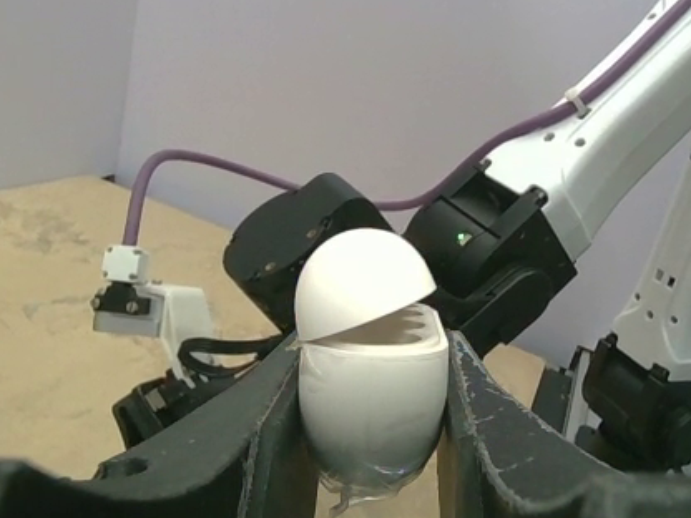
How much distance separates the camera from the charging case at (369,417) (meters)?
approx. 0.11 m
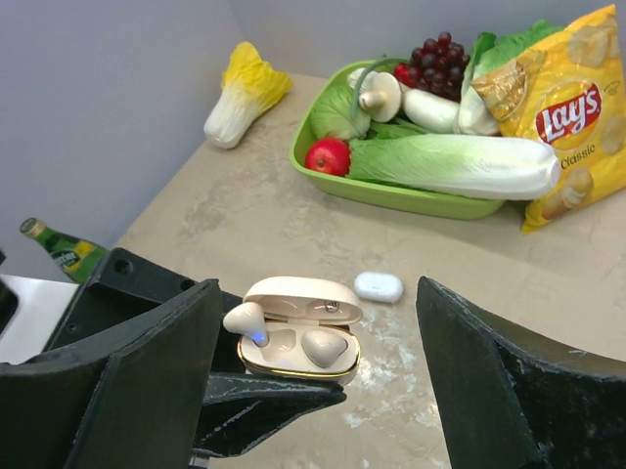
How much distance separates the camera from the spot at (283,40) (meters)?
approx. 0.80 m
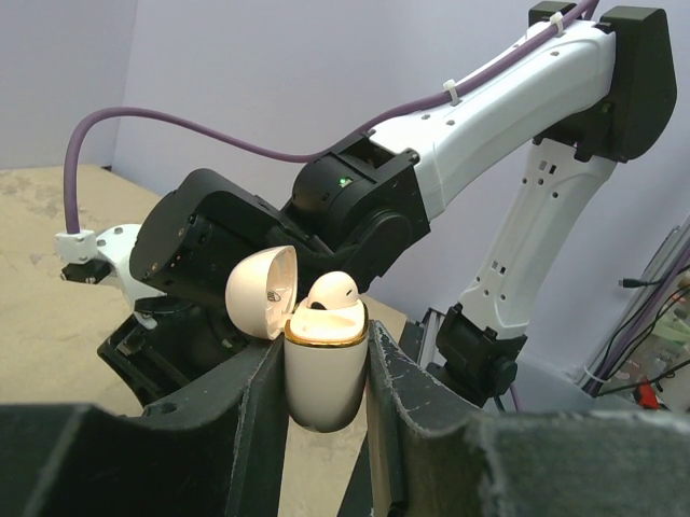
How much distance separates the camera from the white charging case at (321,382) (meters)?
approx. 0.11 m
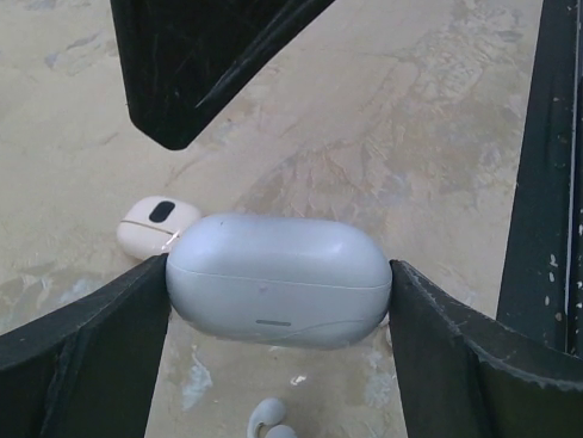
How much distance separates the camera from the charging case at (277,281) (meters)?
approx. 0.13 m
